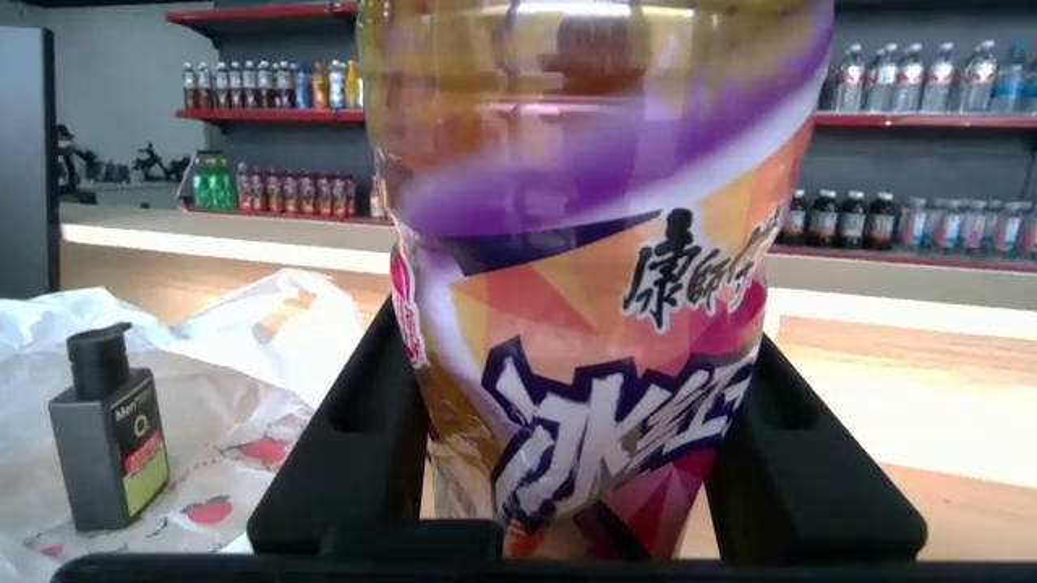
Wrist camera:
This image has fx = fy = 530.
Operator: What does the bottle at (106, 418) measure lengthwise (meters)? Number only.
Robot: 0.141
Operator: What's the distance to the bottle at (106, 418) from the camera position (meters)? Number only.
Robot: 0.357
